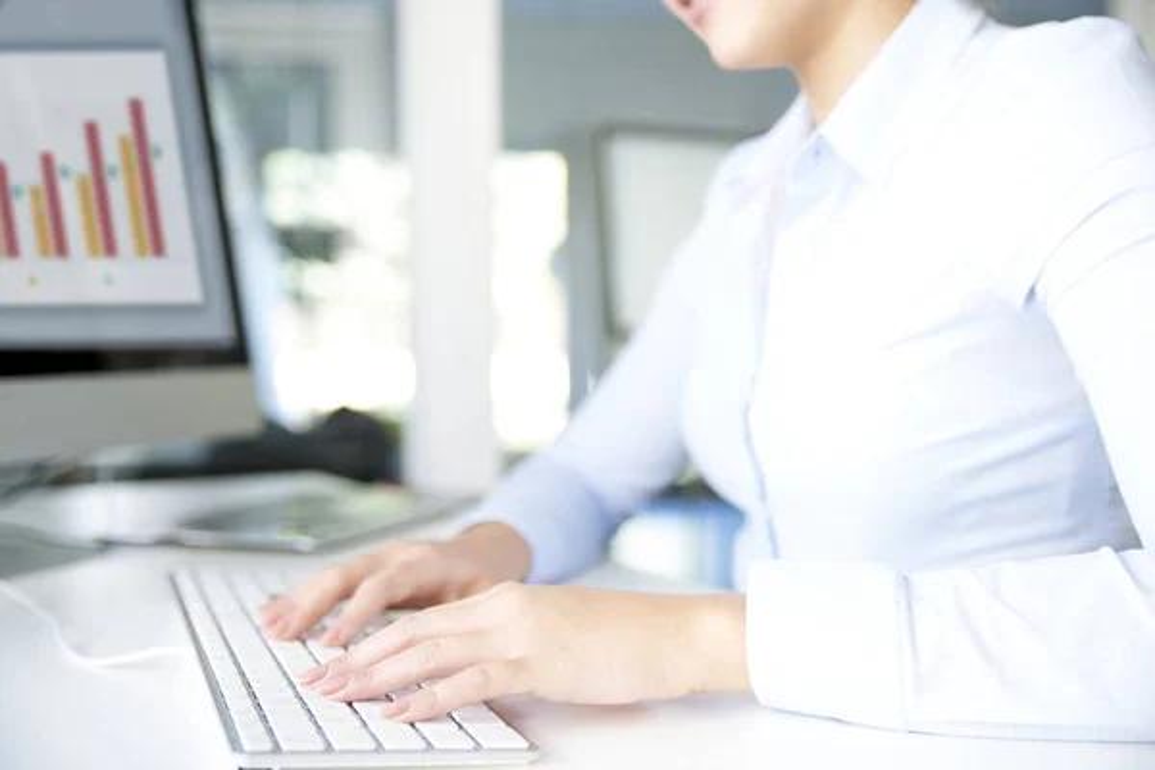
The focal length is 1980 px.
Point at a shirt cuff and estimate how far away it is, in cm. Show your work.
Pixel: (828, 640)
Endpoints: (751, 568), (905, 724)
Apparent size = √((905 − 751)² + (724 − 568)²) = 219 px
Real size ≈ 10.0 cm
Distance = focal length × real size / apparent size = 1980 × 10.0 / 219 = 90.4 cm
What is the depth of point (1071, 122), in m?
0.979
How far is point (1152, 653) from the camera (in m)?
0.876
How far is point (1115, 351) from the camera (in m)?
0.913
